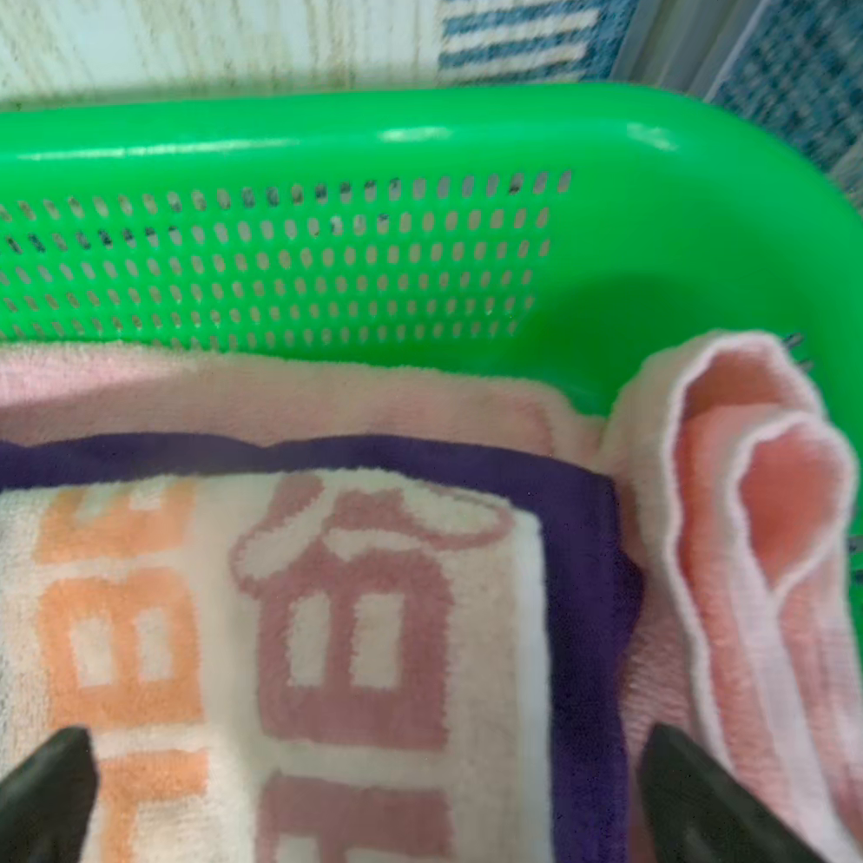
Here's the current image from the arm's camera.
Along where the gripper points, the separation between its tips and the green perforated plastic basket at pixel x=175, y=149 is 115 millimeters.
Relative to the gripper's fingertips, the pink towel at pixel x=761, y=555 is positioned 90 millimeters right, 6 millimeters up and 44 millimeters forward.
The arm's lateral step to align the jaws with the deep purple towel at pixel x=590, y=644 is 56 millimeters right.
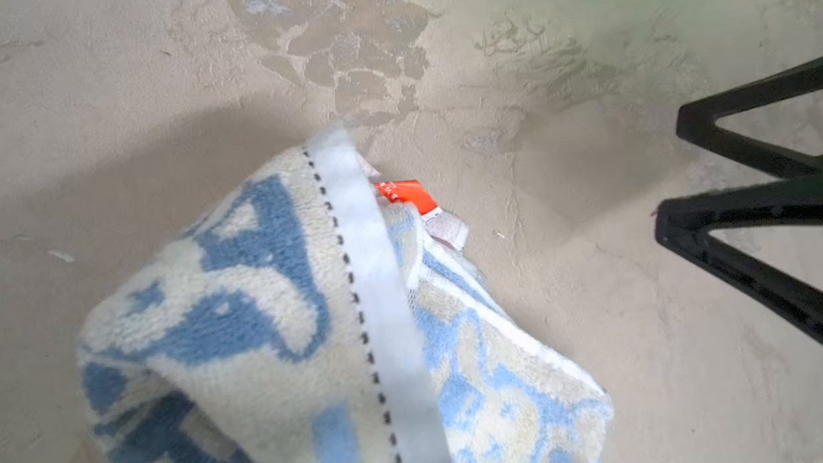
Along where the gripper points, the separation between its tips and the whitish towel at pixel x=281, y=340 is 20 millimeters.
The arm's lateral step to align the jaws with the whitish towel at pixel x=281, y=340 is 30 millimeters left.
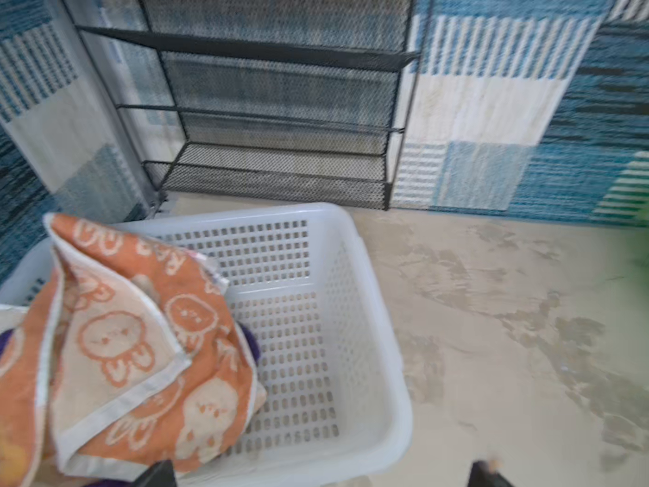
Along where the gripper points, the separation between its tips and the white basket at pixel x=279, y=486 is 58 millimeters.
The arm's lateral step to align the jaws with the white basket at pixel x=279, y=486 is 25 millimeters left.
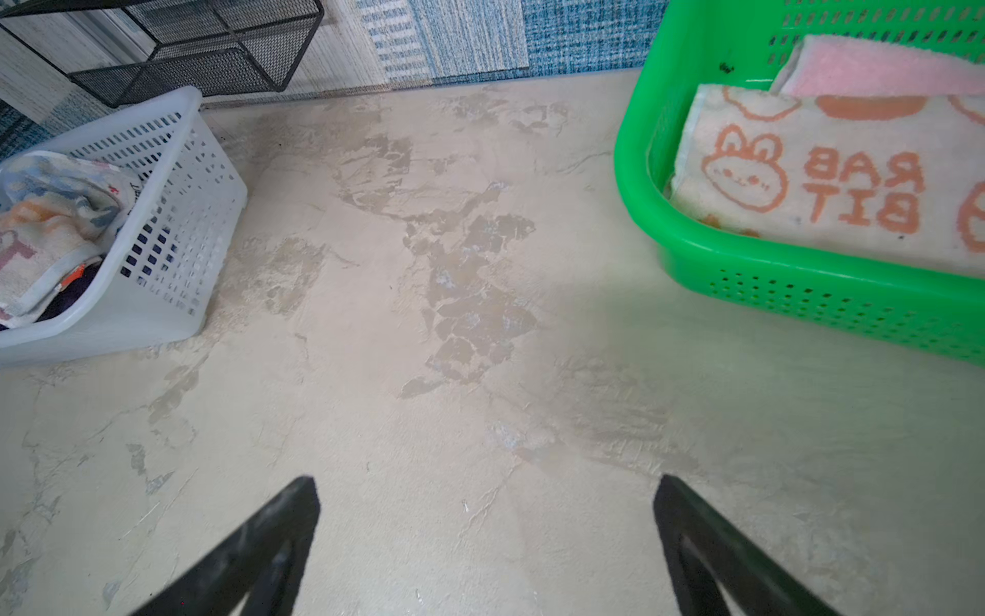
Along where the gripper points, the separation between its tips and the pink towel at pixel x=873, y=67 is 214 millimeters.
The arm's lateral step to align the jaws with the green basket at pixel x=639, y=176 is 80 millimeters right.
